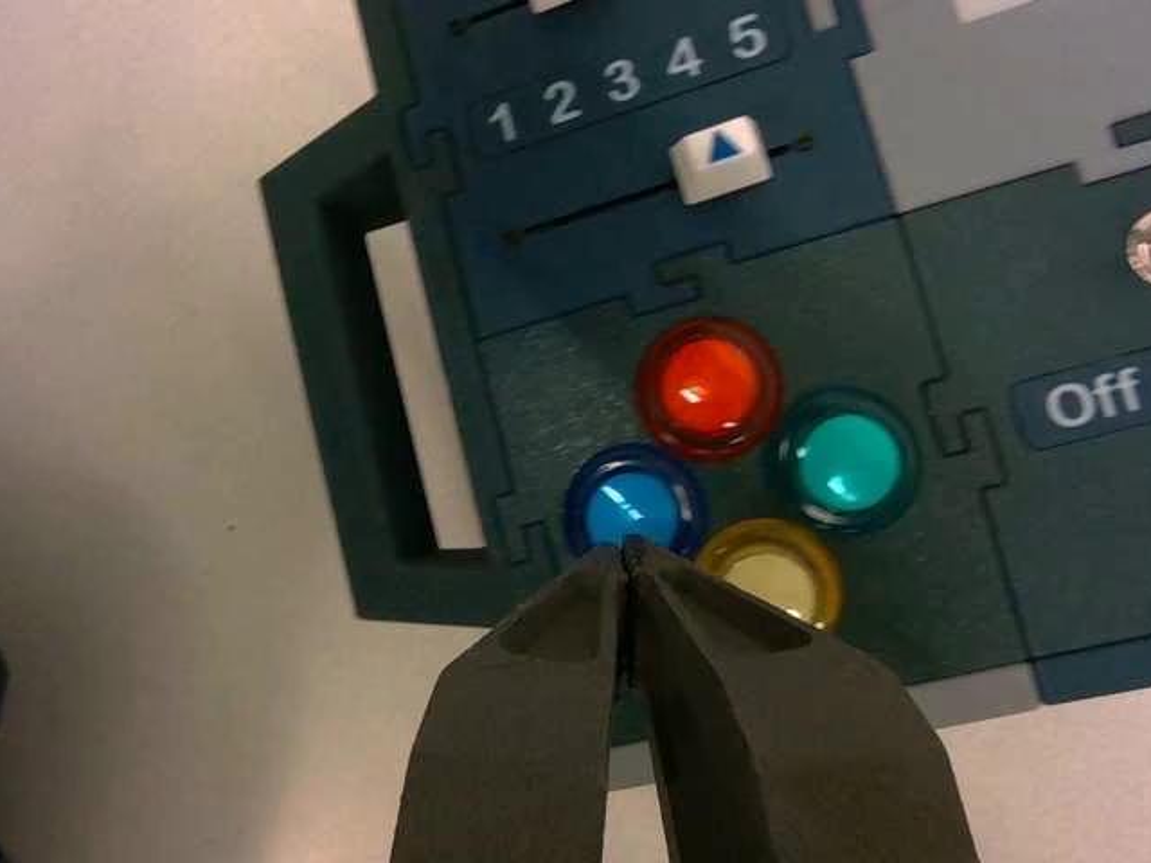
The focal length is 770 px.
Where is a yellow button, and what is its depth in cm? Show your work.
Location: (774, 572)
Opposite edges: (720, 532), (843, 593)
Size in pixels = √((843 - 720)² + (593 - 532)²) = 137 px
Physical size ≈ 2.9 cm
Distance = focal length × physical size / size in pixels = 770 × 2.9 / 137 = 16.3 cm
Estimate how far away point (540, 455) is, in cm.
17.8
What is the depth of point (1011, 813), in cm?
23.2
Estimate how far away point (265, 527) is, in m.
0.285
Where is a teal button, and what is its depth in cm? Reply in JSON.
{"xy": [847, 461], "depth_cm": 15.7}
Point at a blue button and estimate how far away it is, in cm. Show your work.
Location: (632, 506)
Opposite edges: (565, 498), (698, 498)
Size in pixels = 698 - 565 = 133 px
Physical size ≈ 2.9 cm
Distance = focal length × physical size / size in pixels = 770 × 2.9 / 133 = 16.8 cm
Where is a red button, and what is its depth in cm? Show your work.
Location: (711, 387)
Opposite edges: (633, 389), (783, 389)
Size in pixels = 783 - 633 = 150 px
Physical size ≈ 3.2 cm
Distance = focal length × physical size / size in pixels = 770 × 3.2 / 150 = 16.4 cm
